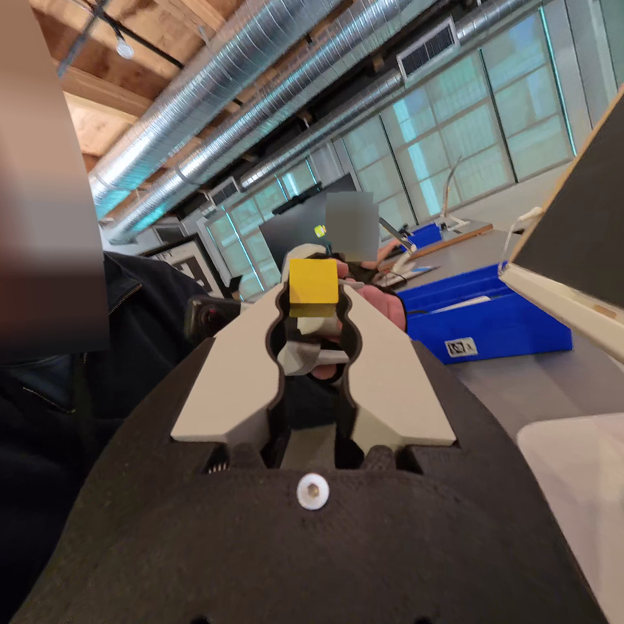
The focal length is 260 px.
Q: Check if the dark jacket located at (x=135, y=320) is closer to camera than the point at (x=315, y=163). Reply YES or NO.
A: YES
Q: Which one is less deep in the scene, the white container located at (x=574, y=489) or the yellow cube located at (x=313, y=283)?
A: the yellow cube
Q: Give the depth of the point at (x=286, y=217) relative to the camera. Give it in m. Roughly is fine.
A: 4.14 m
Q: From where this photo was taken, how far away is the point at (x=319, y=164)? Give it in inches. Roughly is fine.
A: 188 in
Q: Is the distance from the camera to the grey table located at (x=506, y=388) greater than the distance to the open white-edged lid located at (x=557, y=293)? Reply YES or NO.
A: YES
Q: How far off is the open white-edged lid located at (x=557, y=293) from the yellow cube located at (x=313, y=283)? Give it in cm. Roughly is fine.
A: 14 cm
